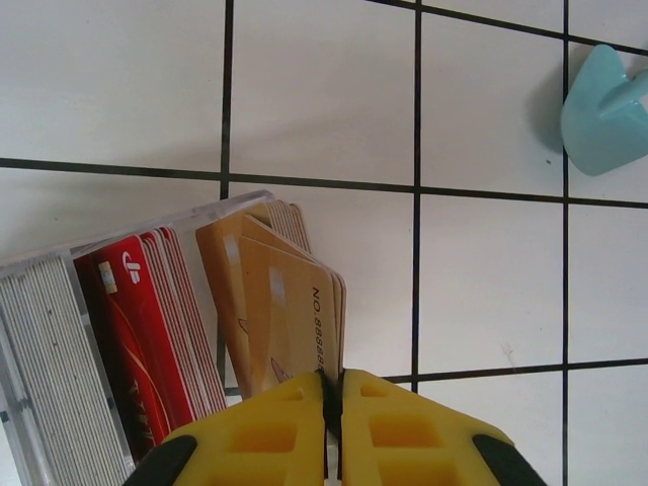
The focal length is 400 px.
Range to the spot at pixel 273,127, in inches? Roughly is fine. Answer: About 8 in
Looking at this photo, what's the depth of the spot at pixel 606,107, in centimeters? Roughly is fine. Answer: About 24 cm
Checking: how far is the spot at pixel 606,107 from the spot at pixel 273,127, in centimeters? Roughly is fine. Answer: About 20 cm
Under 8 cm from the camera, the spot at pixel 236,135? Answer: No
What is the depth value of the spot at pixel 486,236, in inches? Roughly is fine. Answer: About 9 in
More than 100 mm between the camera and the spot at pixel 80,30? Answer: Yes
